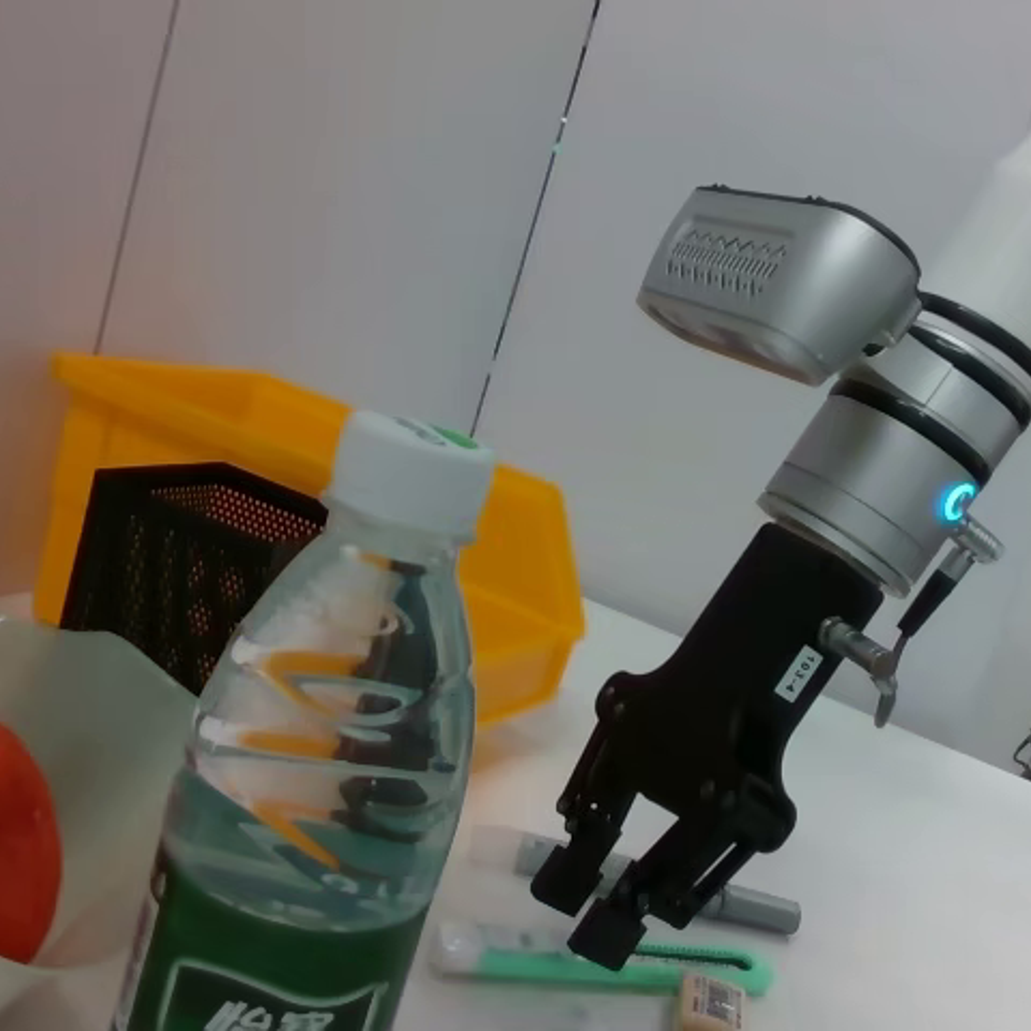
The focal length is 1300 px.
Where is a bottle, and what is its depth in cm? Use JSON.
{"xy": [318, 785], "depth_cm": 25.1}
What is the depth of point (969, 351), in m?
0.412
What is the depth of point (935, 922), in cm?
55.8
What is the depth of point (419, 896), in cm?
27.1
